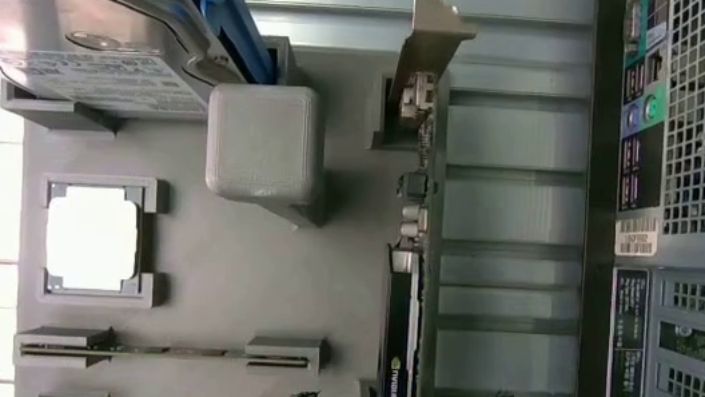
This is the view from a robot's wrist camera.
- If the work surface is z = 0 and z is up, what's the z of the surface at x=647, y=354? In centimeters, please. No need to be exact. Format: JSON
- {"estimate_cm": 2}
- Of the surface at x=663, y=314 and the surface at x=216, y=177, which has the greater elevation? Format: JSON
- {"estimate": "surface at x=216, y=177"}
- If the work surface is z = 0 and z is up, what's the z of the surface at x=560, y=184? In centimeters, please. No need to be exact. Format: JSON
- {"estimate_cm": 0}
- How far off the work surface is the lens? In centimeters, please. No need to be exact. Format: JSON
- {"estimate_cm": 28}
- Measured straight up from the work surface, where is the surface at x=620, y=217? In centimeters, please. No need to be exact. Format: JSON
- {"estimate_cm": 2}
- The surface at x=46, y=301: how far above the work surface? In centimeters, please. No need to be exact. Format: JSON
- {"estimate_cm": 2}
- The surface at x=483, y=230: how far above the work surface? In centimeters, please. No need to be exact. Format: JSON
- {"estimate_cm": 0}
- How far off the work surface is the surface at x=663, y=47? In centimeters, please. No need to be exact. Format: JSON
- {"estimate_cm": 5}
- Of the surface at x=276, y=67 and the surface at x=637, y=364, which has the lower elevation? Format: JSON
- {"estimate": "surface at x=637, y=364"}
